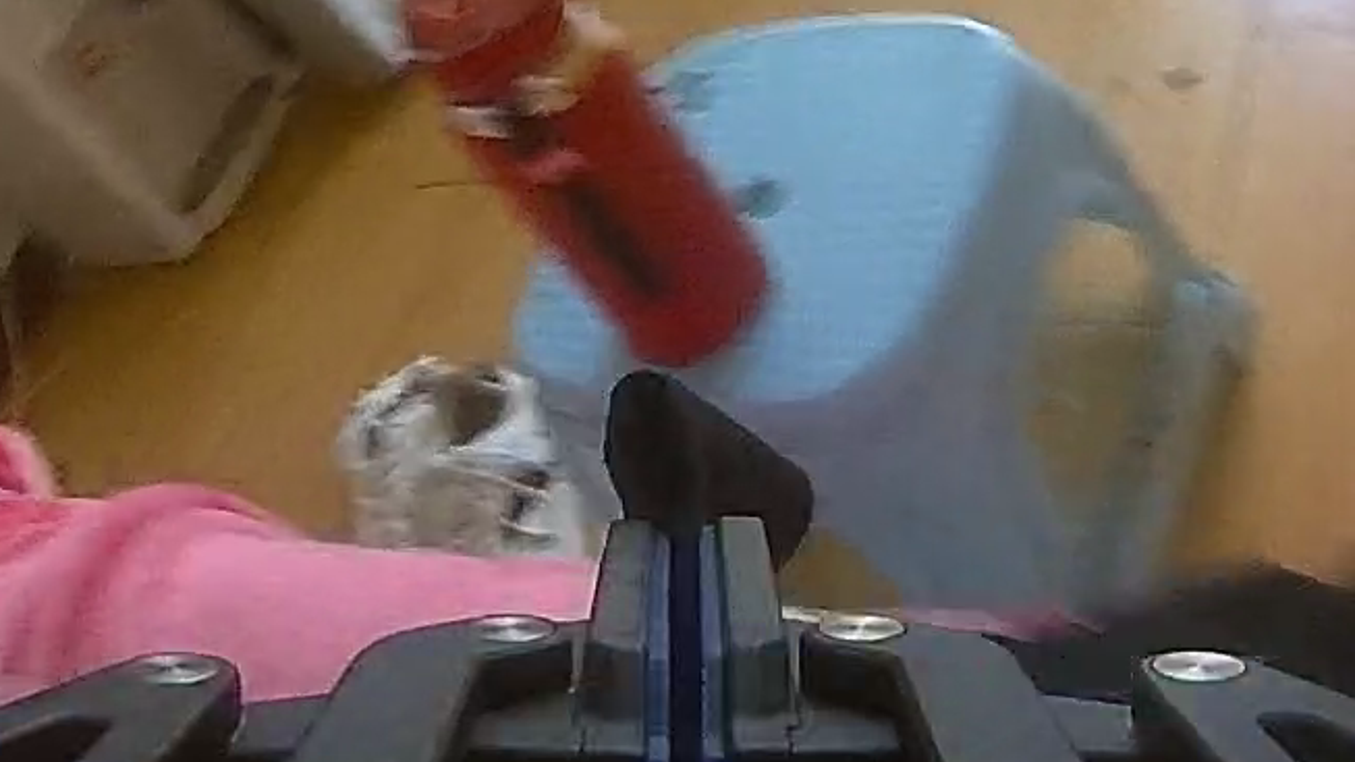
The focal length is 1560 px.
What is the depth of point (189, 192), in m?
1.577
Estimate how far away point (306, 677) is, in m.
0.351
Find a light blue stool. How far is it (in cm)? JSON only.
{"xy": [911, 173], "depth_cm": 70.1}
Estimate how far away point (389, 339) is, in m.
1.292
